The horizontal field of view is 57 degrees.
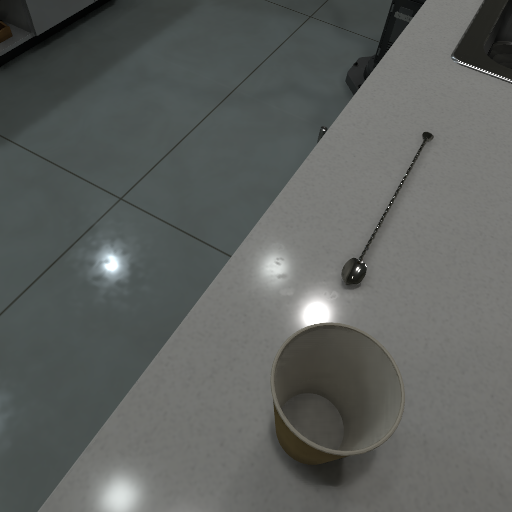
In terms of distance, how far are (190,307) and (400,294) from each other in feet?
3.49

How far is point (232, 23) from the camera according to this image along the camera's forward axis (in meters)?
2.46

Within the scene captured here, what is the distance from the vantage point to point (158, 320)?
4.734ft

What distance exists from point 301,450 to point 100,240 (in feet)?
4.61

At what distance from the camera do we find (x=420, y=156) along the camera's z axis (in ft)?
2.00

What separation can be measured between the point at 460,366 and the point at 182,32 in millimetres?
2363

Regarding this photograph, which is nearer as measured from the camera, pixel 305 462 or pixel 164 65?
pixel 305 462

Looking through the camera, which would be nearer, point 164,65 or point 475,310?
point 475,310

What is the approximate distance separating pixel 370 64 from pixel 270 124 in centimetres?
57.3

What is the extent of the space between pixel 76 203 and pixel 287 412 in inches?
58.46

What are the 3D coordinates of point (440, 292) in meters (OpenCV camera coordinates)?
(0.193, 0.038, 0.489)

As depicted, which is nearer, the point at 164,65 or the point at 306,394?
the point at 306,394

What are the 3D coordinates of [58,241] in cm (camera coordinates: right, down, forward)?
(-67.0, -4.9, 158.2)

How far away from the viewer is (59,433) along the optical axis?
123.3 cm

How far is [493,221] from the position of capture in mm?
553

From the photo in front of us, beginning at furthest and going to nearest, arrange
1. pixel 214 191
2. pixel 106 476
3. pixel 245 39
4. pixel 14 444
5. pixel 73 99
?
1. pixel 245 39
2. pixel 73 99
3. pixel 214 191
4. pixel 14 444
5. pixel 106 476

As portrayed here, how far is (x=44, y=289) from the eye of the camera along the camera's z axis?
1474mm

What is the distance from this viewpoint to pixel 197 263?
1.57m

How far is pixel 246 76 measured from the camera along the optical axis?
2.20 metres

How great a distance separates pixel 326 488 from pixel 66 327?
3.969 feet

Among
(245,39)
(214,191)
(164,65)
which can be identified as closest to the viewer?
(214,191)

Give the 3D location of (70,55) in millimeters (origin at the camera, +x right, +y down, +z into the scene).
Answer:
(-870, -940, 2187)

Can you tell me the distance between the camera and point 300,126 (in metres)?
2.02
